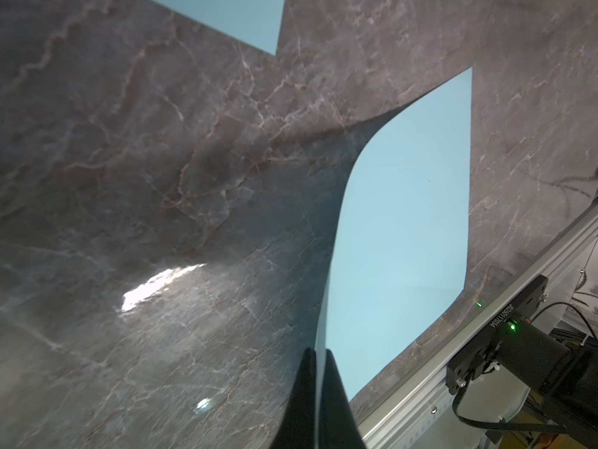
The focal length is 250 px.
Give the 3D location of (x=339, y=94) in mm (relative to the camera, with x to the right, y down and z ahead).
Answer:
(18, -52, 107)

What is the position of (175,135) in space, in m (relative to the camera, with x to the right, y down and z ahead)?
(-0.041, -0.028, 0.087)

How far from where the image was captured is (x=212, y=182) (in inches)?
3.85

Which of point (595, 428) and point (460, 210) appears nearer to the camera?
point (460, 210)

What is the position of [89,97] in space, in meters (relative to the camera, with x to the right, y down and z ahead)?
(-0.059, -0.034, 0.074)

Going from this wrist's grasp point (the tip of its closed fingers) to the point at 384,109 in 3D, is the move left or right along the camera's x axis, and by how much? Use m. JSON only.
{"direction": "right", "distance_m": 0.036}

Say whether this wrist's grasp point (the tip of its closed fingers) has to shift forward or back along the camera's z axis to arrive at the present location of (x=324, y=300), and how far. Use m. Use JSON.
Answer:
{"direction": "forward", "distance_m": 0.057}

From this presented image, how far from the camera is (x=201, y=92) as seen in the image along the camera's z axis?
0.085m

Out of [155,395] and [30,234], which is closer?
[30,234]

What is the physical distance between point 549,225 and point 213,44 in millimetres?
415

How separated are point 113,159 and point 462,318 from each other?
1.088ft

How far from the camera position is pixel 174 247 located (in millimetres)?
101

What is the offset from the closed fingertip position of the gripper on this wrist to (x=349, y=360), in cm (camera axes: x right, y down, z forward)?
(3.3, 4.7, 9.4)

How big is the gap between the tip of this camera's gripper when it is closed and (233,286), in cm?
4.9

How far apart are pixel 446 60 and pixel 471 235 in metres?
0.142

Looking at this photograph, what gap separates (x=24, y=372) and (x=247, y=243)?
8.6 centimetres

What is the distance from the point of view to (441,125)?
14.1cm

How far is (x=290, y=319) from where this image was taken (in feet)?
0.477

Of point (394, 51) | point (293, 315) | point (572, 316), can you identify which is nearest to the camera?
point (394, 51)

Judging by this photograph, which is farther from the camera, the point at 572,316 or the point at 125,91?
the point at 572,316

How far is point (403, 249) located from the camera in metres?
0.168

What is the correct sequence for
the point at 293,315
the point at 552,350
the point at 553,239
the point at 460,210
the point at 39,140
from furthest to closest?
the point at 553,239 → the point at 552,350 → the point at 460,210 → the point at 293,315 → the point at 39,140

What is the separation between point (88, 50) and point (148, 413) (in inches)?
5.49

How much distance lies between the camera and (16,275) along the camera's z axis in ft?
0.272

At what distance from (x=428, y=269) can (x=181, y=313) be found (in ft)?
0.576

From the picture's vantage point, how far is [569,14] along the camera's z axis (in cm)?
16.0

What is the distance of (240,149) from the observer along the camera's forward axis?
9.8 cm
